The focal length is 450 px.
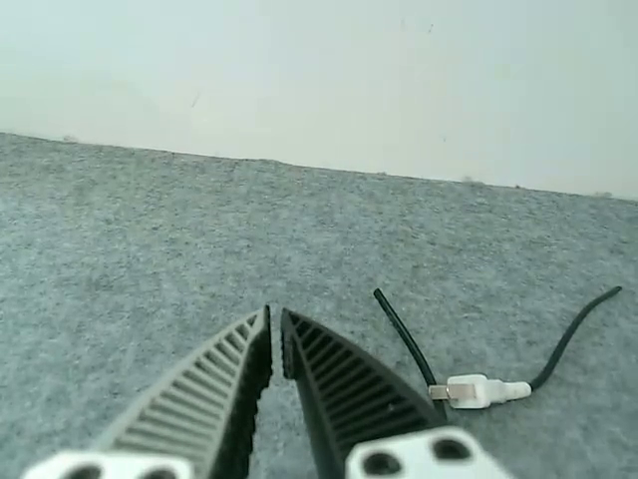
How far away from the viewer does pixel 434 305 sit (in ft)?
0.920

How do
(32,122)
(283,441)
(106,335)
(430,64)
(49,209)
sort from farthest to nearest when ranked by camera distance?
(32,122) > (430,64) > (49,209) > (106,335) > (283,441)

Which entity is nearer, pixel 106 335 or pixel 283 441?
pixel 283 441

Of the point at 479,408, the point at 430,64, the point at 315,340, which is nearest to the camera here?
the point at 315,340

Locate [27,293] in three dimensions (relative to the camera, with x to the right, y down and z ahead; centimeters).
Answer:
(-17.1, 3.2, 26.7)

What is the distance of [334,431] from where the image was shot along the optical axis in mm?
84

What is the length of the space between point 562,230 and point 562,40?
0.490 feet

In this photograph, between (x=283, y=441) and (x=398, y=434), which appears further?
(x=283, y=441)

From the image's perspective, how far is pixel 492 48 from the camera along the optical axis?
0.364 meters

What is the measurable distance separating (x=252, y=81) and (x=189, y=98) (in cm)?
6.2

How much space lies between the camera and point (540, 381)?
0.774ft

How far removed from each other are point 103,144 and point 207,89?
0.411ft

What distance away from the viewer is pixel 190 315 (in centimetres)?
26.0

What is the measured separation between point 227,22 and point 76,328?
0.892ft

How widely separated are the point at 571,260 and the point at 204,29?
1.133ft

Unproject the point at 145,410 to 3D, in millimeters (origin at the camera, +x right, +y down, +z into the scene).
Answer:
(-33, 33, 87)

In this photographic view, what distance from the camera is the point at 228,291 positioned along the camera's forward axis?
278 mm

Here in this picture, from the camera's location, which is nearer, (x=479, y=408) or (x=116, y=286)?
(x=479, y=408)

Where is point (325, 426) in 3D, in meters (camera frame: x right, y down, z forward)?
(0.002, 0.035, 0.085)

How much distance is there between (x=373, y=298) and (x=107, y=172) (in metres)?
0.266

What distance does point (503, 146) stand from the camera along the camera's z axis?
15.78 inches

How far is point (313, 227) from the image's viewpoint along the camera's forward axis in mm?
344

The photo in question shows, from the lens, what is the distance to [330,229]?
1.125 ft
